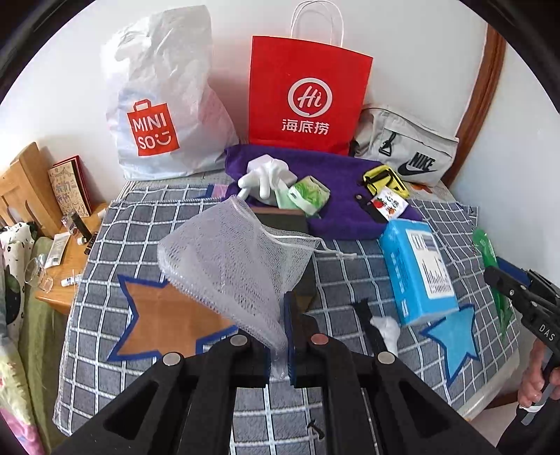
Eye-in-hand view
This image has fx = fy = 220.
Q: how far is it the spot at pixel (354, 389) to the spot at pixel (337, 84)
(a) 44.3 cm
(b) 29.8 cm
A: (a)
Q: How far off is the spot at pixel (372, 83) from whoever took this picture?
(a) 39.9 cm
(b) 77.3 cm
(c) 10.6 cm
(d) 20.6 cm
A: (a)
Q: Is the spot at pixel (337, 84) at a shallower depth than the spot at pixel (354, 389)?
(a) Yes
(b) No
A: (b)
